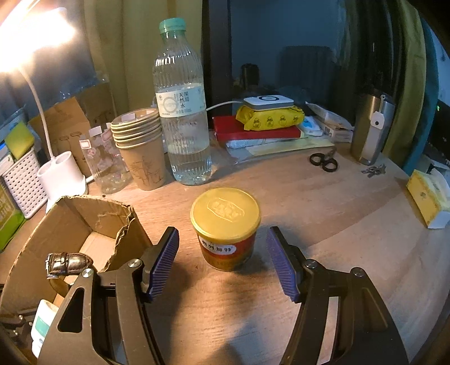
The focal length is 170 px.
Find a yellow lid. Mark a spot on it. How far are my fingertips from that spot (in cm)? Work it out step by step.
Where the fingertips would meet: at (223, 231), depth ≈ 12.9 cm
Yellow lid: at (226, 227), depth ≈ 12.3 cm
Forward = object depth − fingertip depth = 12.3 − 12.9 = -0.6 cm
Right of the fingertips ≈ 0.2 cm
Down from the fingertips ≈ -0.5 cm
Straight-line distance = √(forward² + right² + down²) = √((-0.6)² + 0.2² + (-0.5)²) = 0.8 cm
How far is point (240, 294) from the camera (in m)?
0.13
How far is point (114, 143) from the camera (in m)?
0.22
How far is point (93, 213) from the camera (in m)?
0.15
